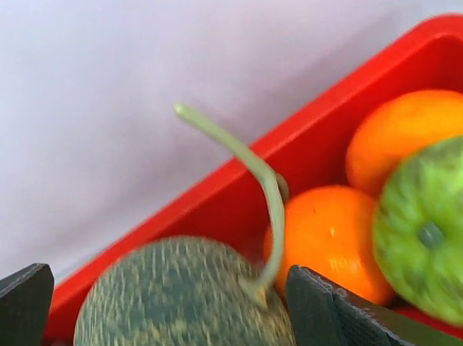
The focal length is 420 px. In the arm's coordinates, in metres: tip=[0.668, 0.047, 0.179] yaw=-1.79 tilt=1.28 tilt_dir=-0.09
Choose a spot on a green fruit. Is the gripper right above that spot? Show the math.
Green fruit: at (442, 225)
Going straight down, the gripper lands at: (200, 297)
Error right in the image ~ 0.095 m
Error up in the image ~ 0.019 m
Image right, in the arm's axes = (cos(yaw), sin(yaw)) = (cos(-1.79), sin(-1.79)) = (-0.217, -0.976)
Image up, in the arm's axes = (-sin(yaw), cos(yaw)) = (0.976, -0.217)
Move = error right * image right + error up * image up = 0.095 * (-0.217, -0.976) + 0.019 * (0.976, -0.217) = (-0.002, -0.097) m
Goal = tip + move = (0.668, 0.047) + (-0.002, -0.097) = (0.666, -0.050) m
Length of the move = sqrt((-0.002)**2 + (-0.097)**2) = 0.097 m
Lined up (within 0.02 m)? 0.097 >= 0.02, so no
